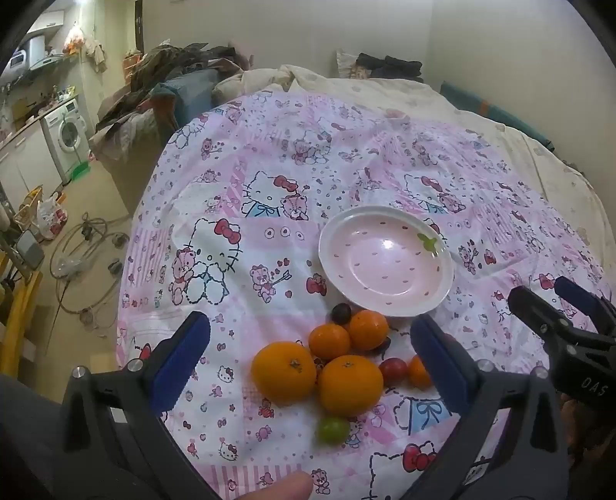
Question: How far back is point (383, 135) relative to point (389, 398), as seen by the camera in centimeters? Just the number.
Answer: 36.3

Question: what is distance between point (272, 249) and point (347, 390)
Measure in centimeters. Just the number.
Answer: 20.5

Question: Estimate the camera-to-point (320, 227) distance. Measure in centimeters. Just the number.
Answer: 36.9

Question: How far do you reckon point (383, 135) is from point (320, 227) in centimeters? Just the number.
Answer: 37.8

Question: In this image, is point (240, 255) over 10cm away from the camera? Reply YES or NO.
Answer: YES.

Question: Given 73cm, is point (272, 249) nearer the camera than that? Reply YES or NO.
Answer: YES.

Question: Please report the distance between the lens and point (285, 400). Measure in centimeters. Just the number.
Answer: 17.9

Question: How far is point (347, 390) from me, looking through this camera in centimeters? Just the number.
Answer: 17.5

